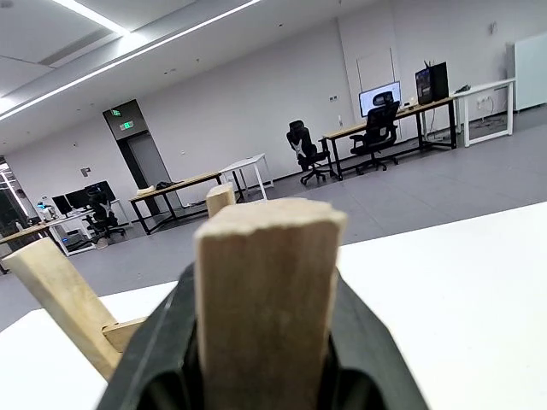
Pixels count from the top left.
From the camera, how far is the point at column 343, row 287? 7.4 centimeters
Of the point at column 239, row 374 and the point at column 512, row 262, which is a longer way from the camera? the point at column 512, row 262
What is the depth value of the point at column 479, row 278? 31.8 centimeters
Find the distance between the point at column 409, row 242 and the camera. 42.6 centimeters
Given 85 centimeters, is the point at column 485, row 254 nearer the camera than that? yep
